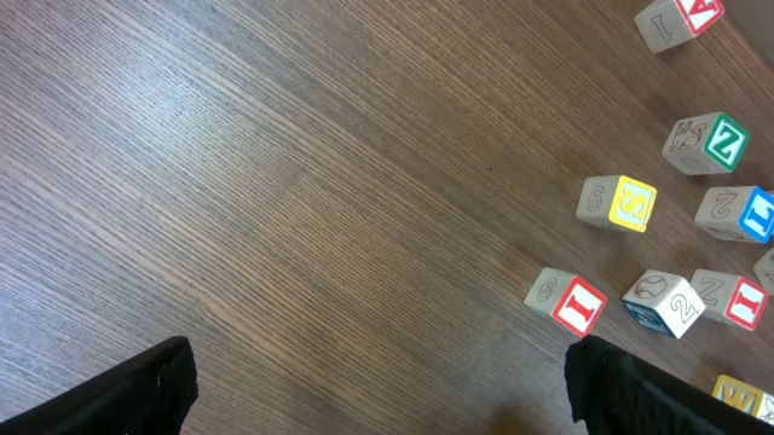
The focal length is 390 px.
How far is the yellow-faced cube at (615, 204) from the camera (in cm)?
23.4
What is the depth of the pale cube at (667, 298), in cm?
25.8
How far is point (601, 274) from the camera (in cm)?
27.5
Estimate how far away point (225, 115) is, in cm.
21.8
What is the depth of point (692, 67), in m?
0.285
